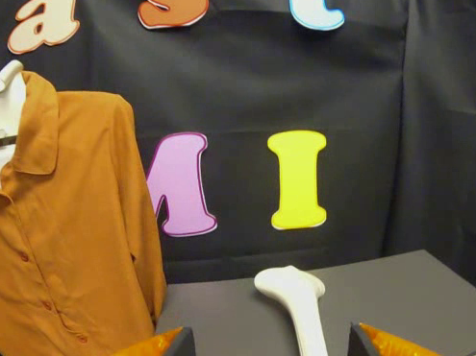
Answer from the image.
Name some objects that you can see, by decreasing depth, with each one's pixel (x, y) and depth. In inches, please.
- yellow letter: [296, 152]; 33.3 in
- pink letter: [174, 172]; 30.9 in

